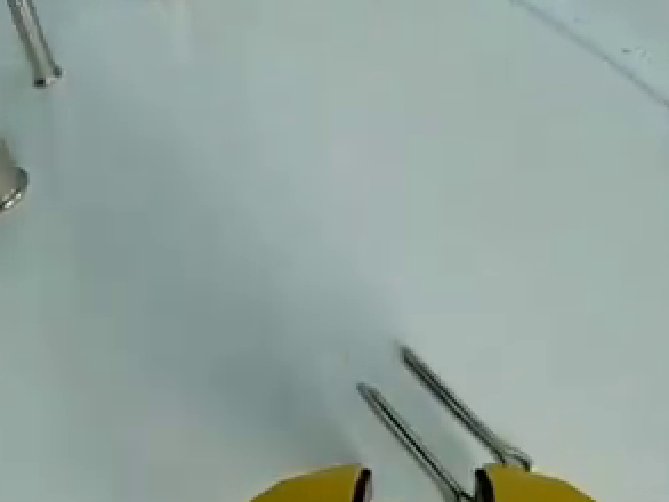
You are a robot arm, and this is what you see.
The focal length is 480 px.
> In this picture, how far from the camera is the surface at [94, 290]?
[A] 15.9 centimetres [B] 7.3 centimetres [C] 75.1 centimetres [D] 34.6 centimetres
[A] 15.9 centimetres
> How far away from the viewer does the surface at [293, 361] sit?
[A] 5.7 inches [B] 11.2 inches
[A] 5.7 inches
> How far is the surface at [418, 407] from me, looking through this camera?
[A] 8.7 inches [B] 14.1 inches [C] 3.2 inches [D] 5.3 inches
[D] 5.3 inches
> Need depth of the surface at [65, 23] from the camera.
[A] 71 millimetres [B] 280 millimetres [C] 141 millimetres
[B] 280 millimetres
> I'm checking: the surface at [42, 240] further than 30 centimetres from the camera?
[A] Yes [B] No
[B] No
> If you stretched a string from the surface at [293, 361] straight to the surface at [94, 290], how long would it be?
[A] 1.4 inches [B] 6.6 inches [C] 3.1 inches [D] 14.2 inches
[C] 3.1 inches
